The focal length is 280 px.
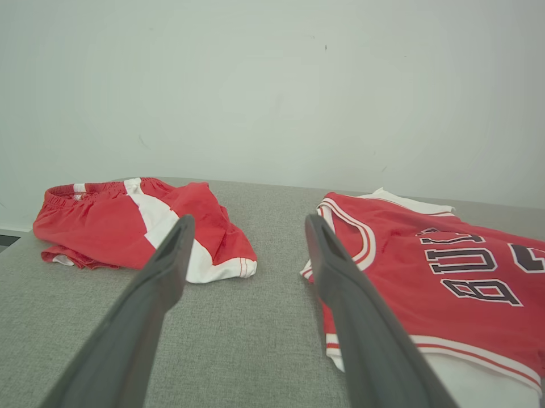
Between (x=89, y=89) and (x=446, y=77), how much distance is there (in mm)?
770

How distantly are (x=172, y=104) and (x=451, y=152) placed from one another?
0.64 meters

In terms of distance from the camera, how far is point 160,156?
0.64m

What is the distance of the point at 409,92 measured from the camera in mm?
598

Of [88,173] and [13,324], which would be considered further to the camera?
[88,173]

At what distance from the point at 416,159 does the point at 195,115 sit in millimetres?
515

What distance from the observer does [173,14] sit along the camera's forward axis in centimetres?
52.0

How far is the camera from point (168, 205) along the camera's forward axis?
333 millimetres

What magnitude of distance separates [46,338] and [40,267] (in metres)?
0.10

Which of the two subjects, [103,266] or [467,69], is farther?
[467,69]

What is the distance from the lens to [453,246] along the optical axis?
12.18 inches

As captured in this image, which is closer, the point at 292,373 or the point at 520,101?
the point at 292,373

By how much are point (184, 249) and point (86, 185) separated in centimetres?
40.5

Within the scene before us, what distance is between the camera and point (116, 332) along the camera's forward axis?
58mm

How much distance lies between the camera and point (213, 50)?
55.0 centimetres

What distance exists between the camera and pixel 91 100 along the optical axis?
58.1 cm

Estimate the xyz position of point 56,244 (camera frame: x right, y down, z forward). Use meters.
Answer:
(-0.232, 0.044, 0.274)

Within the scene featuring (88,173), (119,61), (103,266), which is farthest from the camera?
(88,173)

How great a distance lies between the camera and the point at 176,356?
0.671 ft

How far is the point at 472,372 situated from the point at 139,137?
2.213 feet

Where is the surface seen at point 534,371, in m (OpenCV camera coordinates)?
(0.194, 0.124, 0.211)

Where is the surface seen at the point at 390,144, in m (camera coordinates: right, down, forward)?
(0.266, -0.134, 0.644)

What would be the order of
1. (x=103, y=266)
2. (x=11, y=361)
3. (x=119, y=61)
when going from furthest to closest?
(x=119, y=61)
(x=103, y=266)
(x=11, y=361)
